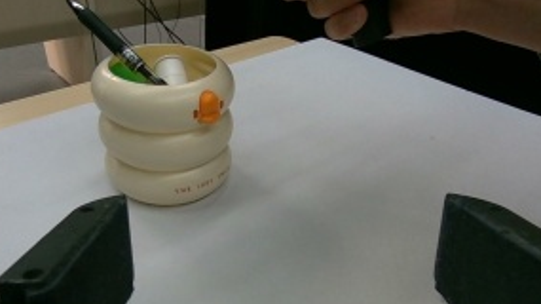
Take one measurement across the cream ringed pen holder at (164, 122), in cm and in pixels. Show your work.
Physical size ≈ 12.9 cm
Opposite edges: (163, 44), (163, 204)
Size in pixels = 204 - 44 = 160 px
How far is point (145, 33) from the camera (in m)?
1.765
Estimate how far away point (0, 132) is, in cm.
39.4
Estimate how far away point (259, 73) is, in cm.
55.4
